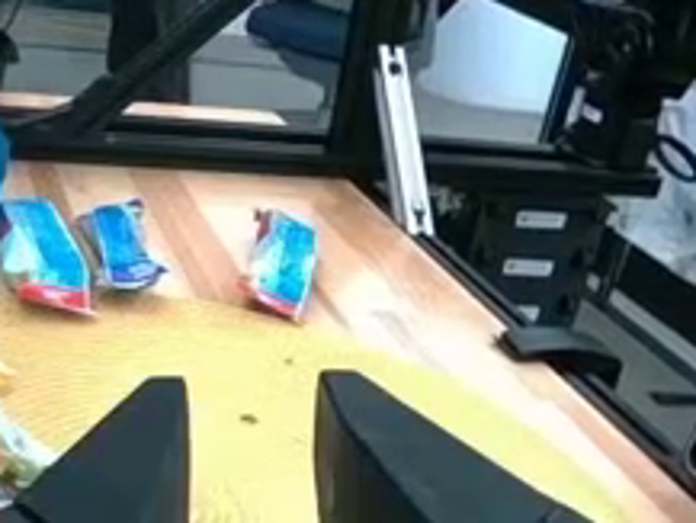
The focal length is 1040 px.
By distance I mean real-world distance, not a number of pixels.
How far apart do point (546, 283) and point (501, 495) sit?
0.857 m

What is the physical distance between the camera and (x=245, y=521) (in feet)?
1.291

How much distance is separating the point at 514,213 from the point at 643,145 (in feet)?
0.407

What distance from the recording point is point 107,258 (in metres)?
0.555

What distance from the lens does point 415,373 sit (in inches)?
21.04

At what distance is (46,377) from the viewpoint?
45.4 cm

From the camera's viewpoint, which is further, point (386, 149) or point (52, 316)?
point (386, 149)

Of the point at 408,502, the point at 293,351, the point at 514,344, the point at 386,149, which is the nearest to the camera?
the point at 408,502

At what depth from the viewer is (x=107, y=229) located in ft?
1.903

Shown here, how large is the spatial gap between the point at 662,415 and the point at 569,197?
1.155 ft

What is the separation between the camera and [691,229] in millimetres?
2811

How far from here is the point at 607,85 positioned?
2.968ft

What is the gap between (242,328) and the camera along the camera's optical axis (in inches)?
21.26

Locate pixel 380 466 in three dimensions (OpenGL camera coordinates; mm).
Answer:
(2, -16, -83)

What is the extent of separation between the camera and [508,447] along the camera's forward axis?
487mm

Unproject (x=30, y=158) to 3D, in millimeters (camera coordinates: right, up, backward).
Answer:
(-231, 75, -729)

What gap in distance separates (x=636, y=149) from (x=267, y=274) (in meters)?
0.448

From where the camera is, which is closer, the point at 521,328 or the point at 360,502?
the point at 360,502

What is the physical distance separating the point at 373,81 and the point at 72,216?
0.896 ft

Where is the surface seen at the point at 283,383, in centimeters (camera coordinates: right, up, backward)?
(-3.2, -5.8, -49.9)

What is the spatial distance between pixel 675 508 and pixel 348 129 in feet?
1.402

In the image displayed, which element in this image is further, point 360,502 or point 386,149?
point 386,149

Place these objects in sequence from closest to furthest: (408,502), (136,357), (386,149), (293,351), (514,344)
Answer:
(408,502), (136,357), (293,351), (514,344), (386,149)
